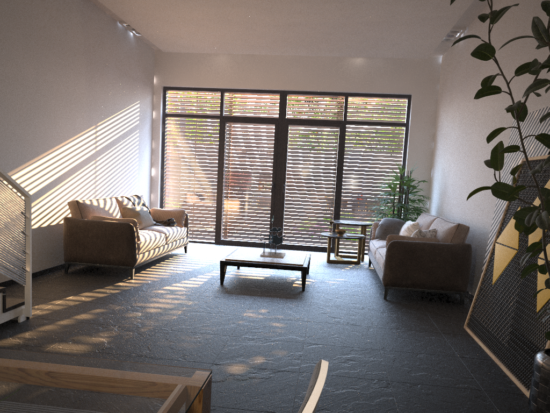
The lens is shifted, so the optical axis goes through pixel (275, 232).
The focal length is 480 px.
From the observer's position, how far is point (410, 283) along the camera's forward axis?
5338 mm

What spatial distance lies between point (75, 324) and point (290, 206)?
18.0 feet

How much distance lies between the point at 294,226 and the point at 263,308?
4317 mm

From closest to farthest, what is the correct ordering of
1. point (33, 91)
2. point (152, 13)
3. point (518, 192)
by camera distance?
point (518, 192) < point (33, 91) < point (152, 13)

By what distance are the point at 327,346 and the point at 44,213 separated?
3.88 metres

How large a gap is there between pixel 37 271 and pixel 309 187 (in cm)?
490

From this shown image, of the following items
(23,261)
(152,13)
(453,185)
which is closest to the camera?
(23,261)

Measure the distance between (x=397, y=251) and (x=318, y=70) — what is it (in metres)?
4.47

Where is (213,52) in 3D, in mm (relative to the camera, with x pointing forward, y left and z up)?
(8247, 1066, 3122)

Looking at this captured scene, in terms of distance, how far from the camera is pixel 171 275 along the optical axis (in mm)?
6092

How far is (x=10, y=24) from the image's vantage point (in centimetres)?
489

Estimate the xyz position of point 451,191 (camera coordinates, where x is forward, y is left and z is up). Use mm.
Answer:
(6933, -2580, 605)

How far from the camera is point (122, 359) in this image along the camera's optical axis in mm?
3287

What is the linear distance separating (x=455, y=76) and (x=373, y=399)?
5.83 meters

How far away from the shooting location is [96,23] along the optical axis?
6.61 metres

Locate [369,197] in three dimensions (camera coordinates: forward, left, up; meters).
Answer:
(8.77, -1.75, 0.65)

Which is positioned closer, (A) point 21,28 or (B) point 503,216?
(B) point 503,216

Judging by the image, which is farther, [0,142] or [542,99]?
[0,142]

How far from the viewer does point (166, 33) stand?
23.8 ft

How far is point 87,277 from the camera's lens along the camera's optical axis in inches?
225

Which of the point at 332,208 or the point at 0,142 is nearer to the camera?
the point at 0,142

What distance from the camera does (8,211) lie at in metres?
3.63

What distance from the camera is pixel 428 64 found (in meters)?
8.25
